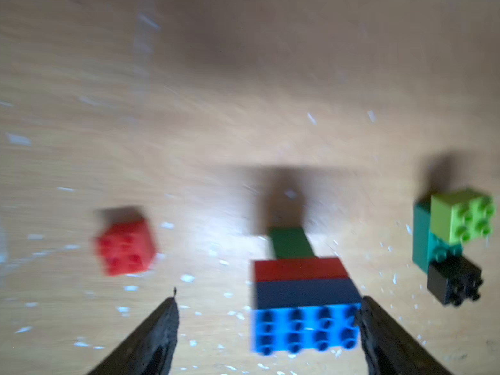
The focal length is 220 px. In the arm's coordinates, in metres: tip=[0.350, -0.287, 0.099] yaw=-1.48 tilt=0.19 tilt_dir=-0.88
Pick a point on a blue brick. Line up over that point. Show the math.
Blue brick: at (306, 329)
Going straight down, the gripper lands at: (246, 210)
Offset right in the image ≈ 0.026 m
Offset up in the image ≈ -0.032 m
Image right, in the arm's axes = (cos(yaw), sin(yaw)) = (cos(-1.48), sin(-1.48)) = (0.091, -0.996)
Image up, in the arm's axes = (-sin(yaw), cos(yaw)) = (0.996, 0.091)
Move = offset right × image right + offset up × image up = 0.026 × (0.091, -0.996) + (-0.032) × (0.996, 0.091) = (-0.030, -0.029) m
New position = tip + move = (0.350, -0.287) + (-0.030, -0.029) = (0.320, -0.316) m
Distance to move = √((-0.030)² + (-0.029)²) = 0.042 m
Lined up already (within 0.02 m)? 0.042 ≥ 0.02, so no
